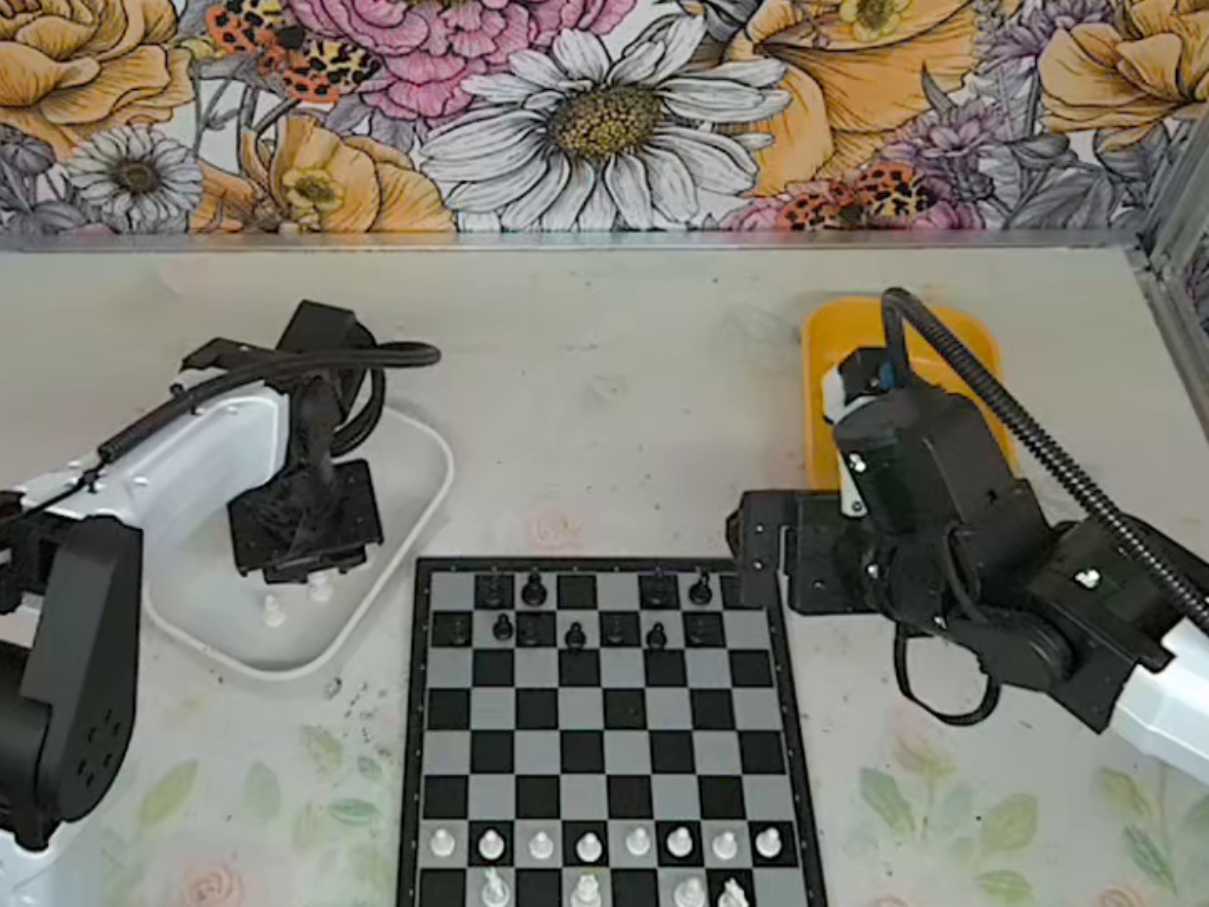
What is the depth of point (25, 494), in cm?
55.5
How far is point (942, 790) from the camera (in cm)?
89.4
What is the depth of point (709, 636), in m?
0.953
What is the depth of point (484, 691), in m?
0.929
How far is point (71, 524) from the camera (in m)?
0.545
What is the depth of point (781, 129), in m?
1.197
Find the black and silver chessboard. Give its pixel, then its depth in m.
(632, 768), 0.893 m
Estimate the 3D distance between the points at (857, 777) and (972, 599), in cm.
37.8
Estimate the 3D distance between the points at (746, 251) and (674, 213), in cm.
8.3
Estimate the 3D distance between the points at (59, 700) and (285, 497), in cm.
29.5
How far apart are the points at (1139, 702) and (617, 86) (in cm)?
76.4
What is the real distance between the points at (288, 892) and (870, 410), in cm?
52.1
